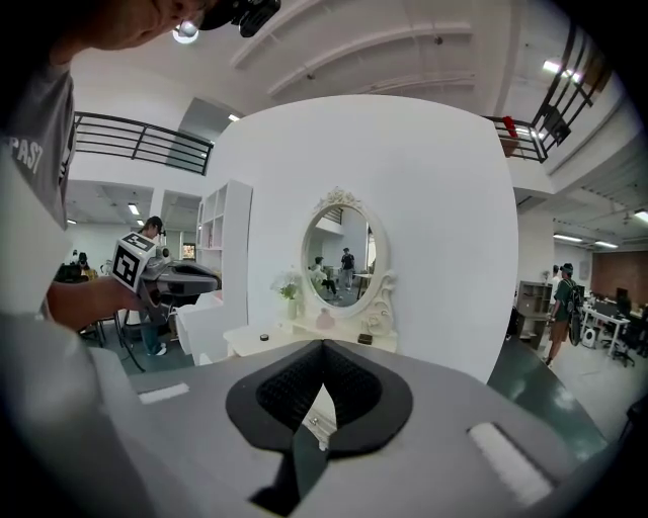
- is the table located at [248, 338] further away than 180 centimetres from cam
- No
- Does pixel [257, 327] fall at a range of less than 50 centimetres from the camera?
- No
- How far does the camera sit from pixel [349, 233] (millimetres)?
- Approx. 838 millimetres
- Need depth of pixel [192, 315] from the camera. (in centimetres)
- Approx. 99.9 centimetres
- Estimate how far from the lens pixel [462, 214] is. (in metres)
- Approx. 0.541 metres
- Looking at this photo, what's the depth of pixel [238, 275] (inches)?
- Approx. 53.6 inches
